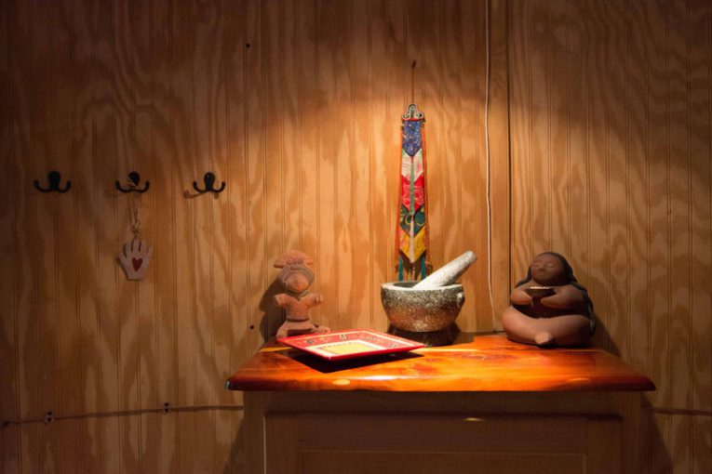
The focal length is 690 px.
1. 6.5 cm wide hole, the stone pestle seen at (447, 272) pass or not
Yes.
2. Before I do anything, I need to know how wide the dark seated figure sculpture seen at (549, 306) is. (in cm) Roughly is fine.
20 cm.
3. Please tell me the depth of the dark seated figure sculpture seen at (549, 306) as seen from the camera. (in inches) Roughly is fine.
58 in.
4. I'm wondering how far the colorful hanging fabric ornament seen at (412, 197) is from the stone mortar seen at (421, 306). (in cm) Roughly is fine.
30 cm.
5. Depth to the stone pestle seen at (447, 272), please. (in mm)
1513 mm.
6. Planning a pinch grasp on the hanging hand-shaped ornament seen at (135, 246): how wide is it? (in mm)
72 mm.
